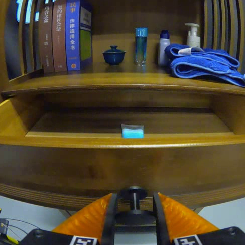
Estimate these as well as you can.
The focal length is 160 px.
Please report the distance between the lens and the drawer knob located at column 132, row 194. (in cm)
I'd estimate 13.5 cm.
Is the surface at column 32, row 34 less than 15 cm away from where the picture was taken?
Nope.
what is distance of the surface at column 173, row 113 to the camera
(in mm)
Close to 407 mm.
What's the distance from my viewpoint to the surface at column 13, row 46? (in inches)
That's 30.6 in.
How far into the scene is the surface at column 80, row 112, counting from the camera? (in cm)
That's 43.1 cm.
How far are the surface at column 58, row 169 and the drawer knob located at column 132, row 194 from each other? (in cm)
Roughly 7.2 cm.
